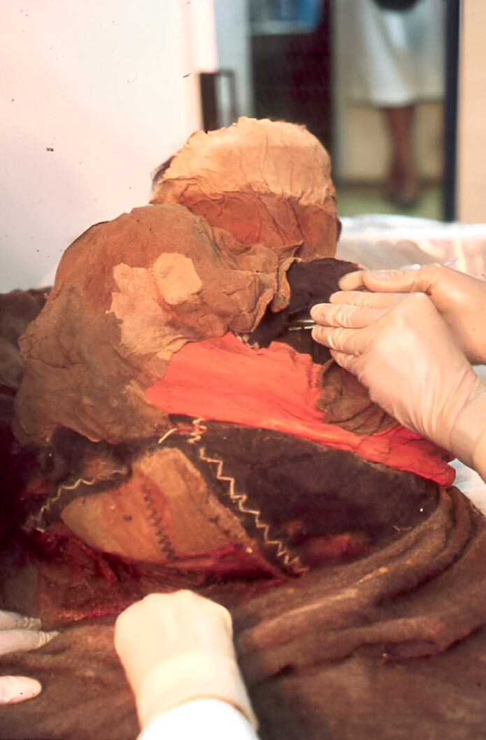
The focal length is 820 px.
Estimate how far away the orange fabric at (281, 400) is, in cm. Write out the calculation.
Opposite edges: (145, 394), (454, 476)
Real size: about 37.4 cm
Apparent size = sqrt((454 - 145)^2 + (476 - 394)^2) = 320 px
Distance from the camera = focal length * real size / apparent size = 820 * 37.4 / 320 = 95.8 cm
